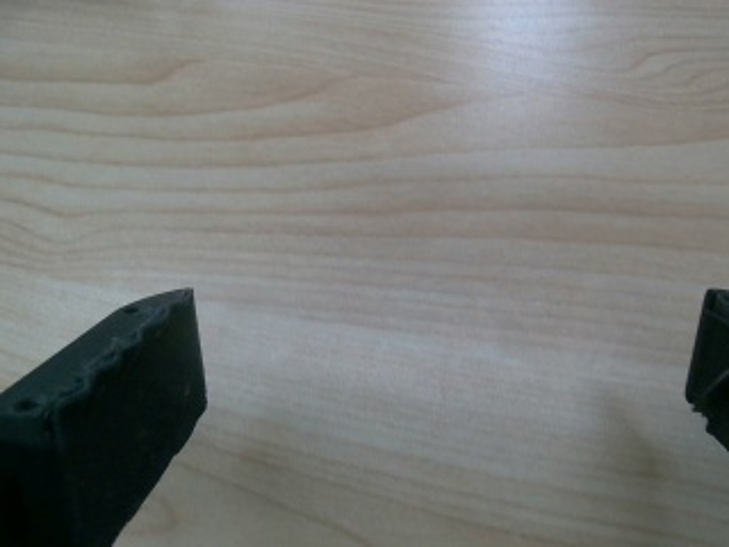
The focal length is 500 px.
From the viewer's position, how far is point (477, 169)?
138mm

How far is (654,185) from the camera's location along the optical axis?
0.13 m

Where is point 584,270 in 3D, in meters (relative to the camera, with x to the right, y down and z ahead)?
(0.055, -0.001, 0.120)

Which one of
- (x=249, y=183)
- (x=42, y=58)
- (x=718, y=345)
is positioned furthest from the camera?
(x=42, y=58)

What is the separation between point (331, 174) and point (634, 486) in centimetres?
10.6

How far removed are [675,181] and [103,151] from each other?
16.6cm

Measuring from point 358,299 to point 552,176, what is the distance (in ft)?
0.21

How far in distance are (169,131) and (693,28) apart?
17.5 cm

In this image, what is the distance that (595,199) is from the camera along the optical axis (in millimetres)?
130

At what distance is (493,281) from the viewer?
0.12 metres

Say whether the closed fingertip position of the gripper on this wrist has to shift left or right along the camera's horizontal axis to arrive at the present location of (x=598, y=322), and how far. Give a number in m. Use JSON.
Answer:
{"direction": "right", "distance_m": 0.038}

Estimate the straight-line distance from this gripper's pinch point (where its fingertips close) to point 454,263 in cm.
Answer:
1.7

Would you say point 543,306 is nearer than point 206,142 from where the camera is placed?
Yes

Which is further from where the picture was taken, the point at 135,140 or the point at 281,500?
the point at 135,140

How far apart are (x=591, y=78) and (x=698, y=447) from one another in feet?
0.37

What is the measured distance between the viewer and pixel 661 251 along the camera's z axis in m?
0.12

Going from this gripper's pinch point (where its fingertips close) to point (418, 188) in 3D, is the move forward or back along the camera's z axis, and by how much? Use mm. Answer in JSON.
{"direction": "forward", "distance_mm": 25}

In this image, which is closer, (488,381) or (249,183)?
(488,381)

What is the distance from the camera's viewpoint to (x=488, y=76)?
0.15m

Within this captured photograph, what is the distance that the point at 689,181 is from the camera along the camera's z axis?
13.0 centimetres

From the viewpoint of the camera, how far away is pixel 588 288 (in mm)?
118

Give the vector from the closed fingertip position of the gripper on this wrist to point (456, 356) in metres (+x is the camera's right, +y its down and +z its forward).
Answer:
(0.004, 0.013, 0.002)

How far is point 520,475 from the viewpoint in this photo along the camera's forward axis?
0.328ft

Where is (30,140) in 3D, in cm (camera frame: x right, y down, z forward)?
(-10.2, -4.1, 15.9)

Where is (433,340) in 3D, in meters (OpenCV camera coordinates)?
(0.016, 0.016, 0.116)

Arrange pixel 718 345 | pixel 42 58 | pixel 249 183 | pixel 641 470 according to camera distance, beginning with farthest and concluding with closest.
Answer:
pixel 42 58
pixel 249 183
pixel 641 470
pixel 718 345

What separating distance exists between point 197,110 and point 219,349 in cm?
8.1
